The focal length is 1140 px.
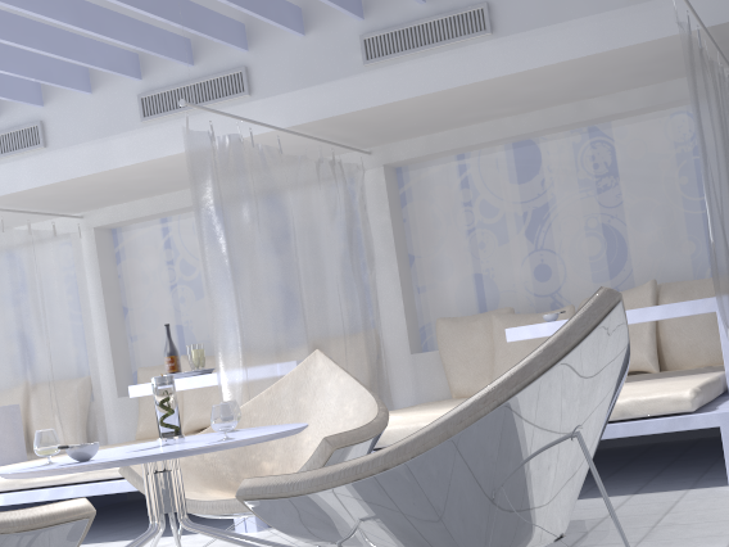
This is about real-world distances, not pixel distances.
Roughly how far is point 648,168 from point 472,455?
4.74 m

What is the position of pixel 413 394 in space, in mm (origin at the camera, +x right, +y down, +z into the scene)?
(304, 746, 6966)

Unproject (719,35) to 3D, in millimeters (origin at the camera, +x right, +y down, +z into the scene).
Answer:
(1711, -1146, 5481)

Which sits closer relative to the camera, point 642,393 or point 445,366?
point 642,393

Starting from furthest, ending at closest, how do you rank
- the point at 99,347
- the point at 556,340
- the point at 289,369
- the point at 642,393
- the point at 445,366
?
the point at 99,347, the point at 445,366, the point at 289,369, the point at 642,393, the point at 556,340

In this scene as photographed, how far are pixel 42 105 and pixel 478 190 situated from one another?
8.62 ft

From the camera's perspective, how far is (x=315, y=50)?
6156mm

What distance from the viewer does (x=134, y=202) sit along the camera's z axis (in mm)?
7842

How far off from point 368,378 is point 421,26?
1.98 metres

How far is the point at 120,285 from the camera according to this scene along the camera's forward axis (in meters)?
8.13

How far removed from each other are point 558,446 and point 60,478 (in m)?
3.82

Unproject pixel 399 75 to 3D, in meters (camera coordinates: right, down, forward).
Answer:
(0.19, -1.02, 5.95)

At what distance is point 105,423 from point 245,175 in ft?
9.63

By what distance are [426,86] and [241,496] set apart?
3.83 meters

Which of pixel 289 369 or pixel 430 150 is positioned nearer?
pixel 289 369

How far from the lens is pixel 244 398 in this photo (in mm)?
5249

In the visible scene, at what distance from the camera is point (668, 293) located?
6.24 metres

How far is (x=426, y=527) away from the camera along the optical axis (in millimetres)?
2232

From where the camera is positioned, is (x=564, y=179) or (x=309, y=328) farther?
(x=564, y=179)

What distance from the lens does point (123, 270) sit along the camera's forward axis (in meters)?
8.12

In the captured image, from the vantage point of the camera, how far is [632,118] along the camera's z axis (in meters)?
6.63

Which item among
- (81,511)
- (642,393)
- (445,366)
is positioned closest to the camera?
(81,511)

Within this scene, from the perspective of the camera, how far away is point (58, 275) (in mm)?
7707
